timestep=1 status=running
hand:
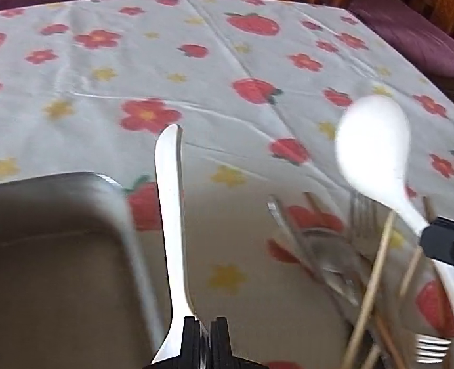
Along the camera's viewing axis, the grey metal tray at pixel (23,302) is 8 in out.
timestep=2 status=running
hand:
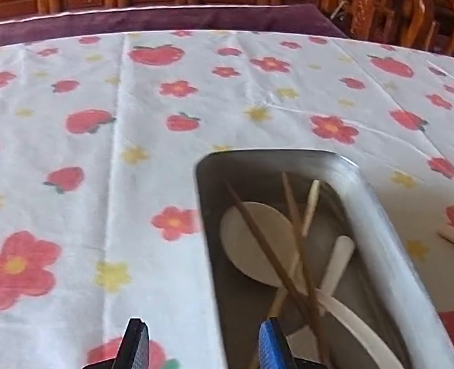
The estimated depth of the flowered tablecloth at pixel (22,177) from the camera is 13 in.
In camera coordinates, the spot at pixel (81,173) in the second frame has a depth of 13 in.
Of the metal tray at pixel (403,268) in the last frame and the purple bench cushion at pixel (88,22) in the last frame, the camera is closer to the metal tray.
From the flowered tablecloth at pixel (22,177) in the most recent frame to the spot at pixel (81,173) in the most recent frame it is 2 in.
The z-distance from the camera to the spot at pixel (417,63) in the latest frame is 26 in.
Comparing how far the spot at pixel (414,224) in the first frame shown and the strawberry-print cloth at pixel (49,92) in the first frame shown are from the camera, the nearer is the spot at pixel (414,224) in the first frame shown.
